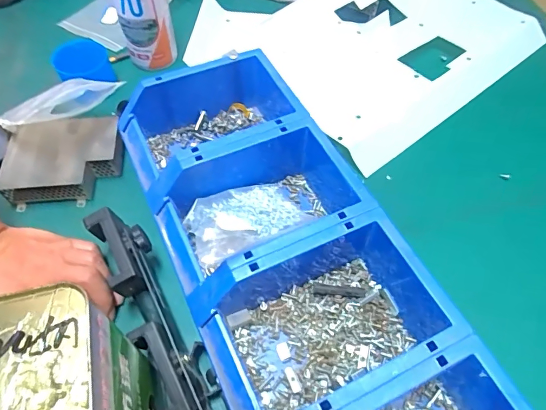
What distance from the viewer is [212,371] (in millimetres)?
340

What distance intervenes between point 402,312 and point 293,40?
17.57 inches

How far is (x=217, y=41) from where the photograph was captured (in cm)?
67.9

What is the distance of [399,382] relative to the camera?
277mm

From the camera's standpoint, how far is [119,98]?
0.525 meters

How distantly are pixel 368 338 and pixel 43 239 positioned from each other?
314 millimetres

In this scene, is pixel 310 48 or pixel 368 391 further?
pixel 310 48

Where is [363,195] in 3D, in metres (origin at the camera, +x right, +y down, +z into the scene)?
(0.080, -0.008, 0.362)

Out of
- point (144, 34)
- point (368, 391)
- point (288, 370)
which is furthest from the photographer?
point (144, 34)

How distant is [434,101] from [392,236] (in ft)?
0.882

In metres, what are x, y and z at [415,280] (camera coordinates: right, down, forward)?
(0.134, 0.071, 0.384)

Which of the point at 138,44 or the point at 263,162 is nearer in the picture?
the point at 263,162

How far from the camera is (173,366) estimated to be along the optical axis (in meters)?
0.308

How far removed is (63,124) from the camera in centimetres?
46.2

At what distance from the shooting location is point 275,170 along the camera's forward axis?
0.463 m

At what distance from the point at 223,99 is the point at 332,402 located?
369 mm

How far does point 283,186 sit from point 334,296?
5.53 inches

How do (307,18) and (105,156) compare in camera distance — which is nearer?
(105,156)

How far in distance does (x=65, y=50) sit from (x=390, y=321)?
1.624ft

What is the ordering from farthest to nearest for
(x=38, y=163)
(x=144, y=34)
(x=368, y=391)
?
(x=144, y=34) > (x=38, y=163) > (x=368, y=391)

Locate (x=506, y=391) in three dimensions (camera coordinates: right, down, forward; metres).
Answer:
(0.159, 0.126, 0.276)

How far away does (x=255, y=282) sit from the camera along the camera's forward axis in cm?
39.3

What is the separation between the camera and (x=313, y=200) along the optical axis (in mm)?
448
